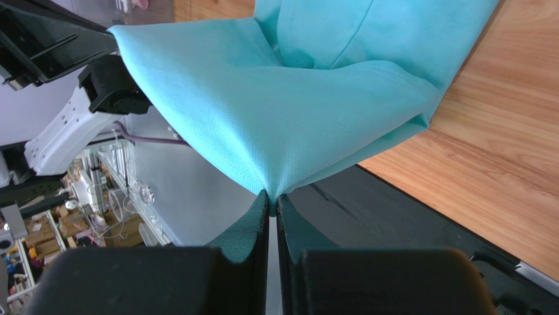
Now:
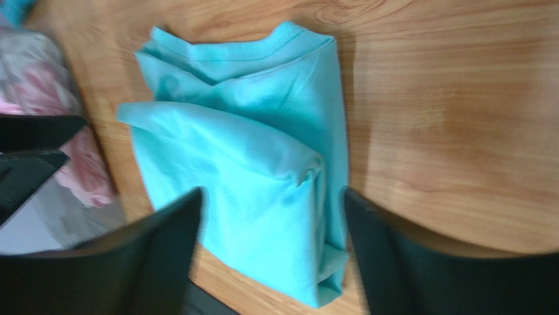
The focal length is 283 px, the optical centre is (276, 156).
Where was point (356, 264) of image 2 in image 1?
on the gripper
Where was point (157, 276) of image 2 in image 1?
on the gripper
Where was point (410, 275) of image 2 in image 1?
on the gripper
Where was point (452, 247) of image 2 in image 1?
on the gripper
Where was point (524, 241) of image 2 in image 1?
out of view
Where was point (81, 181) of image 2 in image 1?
out of view
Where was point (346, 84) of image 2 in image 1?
out of view
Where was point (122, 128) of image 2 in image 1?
out of view
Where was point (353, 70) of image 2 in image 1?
out of view
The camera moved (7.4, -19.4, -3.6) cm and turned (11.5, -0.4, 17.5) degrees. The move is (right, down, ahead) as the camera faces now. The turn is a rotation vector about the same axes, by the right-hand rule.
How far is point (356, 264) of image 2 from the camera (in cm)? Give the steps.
Same point in image 1: it moves with the camera, so can't triangulate
Depth ≈ 12.1 cm
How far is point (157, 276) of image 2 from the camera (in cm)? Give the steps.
Same point in image 1: it moves with the camera, so can't triangulate
Depth ≈ 8.8 cm
